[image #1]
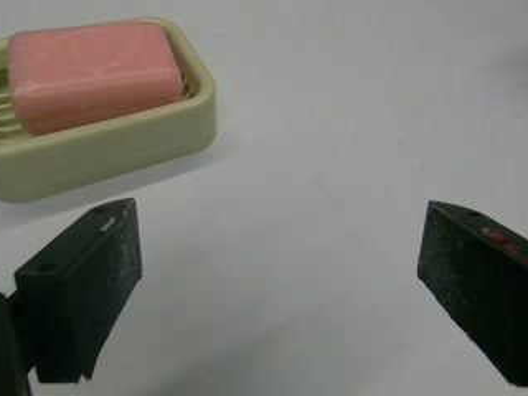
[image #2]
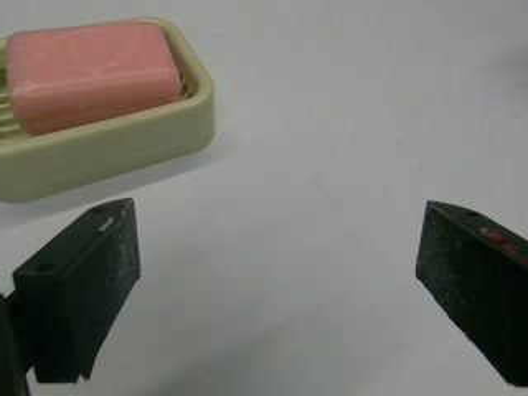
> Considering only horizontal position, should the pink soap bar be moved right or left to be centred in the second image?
Right.
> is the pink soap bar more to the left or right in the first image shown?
Left.
